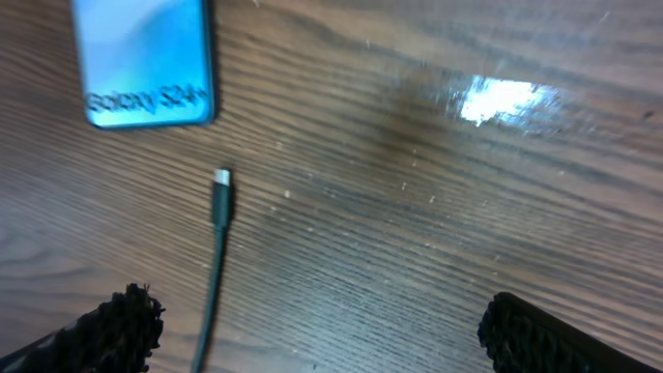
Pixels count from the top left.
(1) Say which is more distant from the camera: the spot at pixel (156,158) or the spot at pixel (570,81).
1. the spot at pixel (570,81)
2. the spot at pixel (156,158)
Solution: 2
(2) Is it the case that the spot at pixel (487,107) is closer to the camera than the spot at pixel (20,311)?
1. Yes
2. No
Solution: 1
(3) Say how far the spot at pixel (20,311) is from the spot at pixel (570,81).
1. 33 cm
2. 5 cm
3. 10 cm
4. 18 cm
Solution: 1
(4) In the actual world, the spot at pixel (487,107) is how far from the spot at pixel (456,160)?
1. 2 cm
2. 11 cm
3. 4 cm
4. 6 cm
Solution: 1
